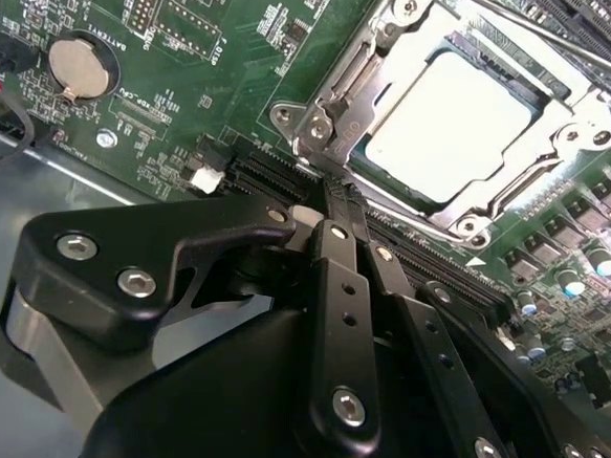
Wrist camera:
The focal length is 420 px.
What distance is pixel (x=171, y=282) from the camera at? 7.4cm.
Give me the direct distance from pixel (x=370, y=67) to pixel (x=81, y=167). 11.9cm.
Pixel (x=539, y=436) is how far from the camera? 8.2cm.
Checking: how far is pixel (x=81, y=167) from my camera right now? 16.6cm.
